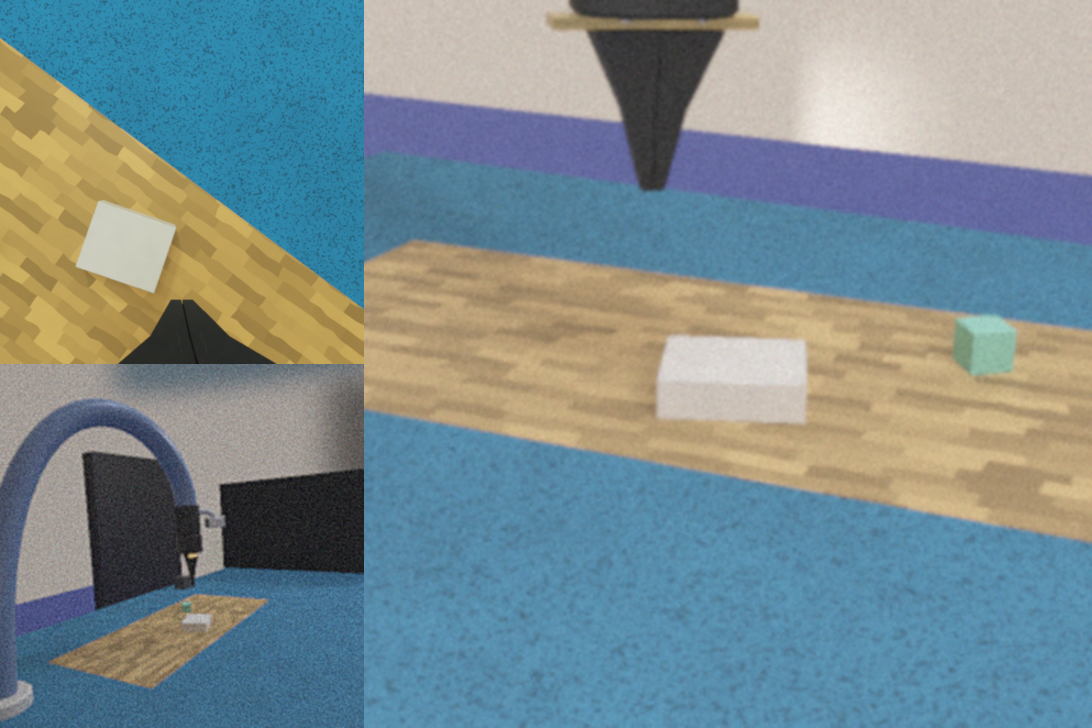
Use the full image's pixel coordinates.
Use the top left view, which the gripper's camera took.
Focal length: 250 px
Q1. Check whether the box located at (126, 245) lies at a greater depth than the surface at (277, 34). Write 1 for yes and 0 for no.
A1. 0

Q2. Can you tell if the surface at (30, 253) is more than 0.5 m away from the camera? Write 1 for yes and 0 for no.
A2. 0

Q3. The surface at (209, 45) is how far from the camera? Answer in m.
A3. Approximately 0.244 m.

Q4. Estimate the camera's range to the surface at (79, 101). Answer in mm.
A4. Approximately 230 mm.

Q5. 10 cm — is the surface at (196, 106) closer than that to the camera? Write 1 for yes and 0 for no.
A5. 0

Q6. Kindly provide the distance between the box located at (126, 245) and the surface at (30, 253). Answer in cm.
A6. Approximately 9.6 cm.

